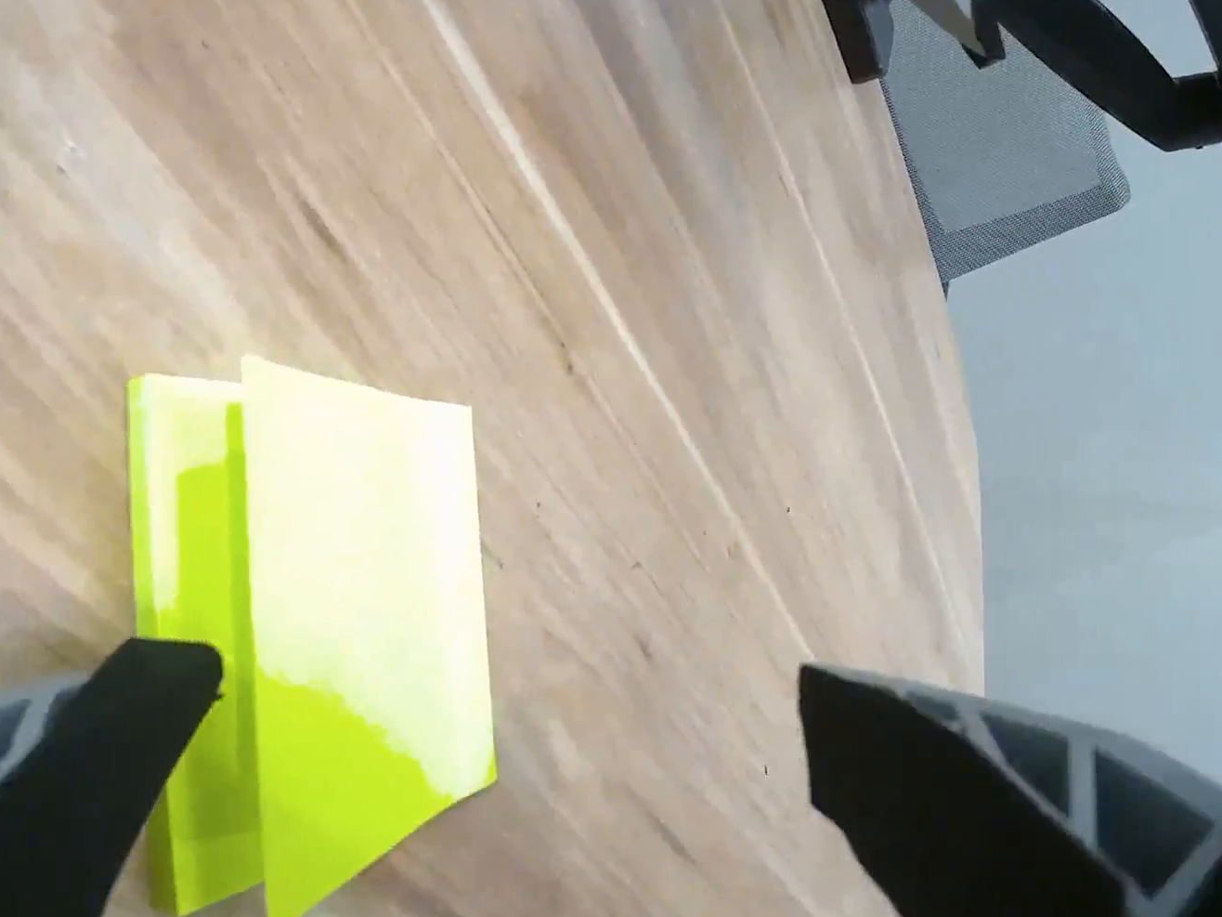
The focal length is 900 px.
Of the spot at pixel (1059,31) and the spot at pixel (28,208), the spot at pixel (1059,31) is higher.
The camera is twelve centimetres above the table.
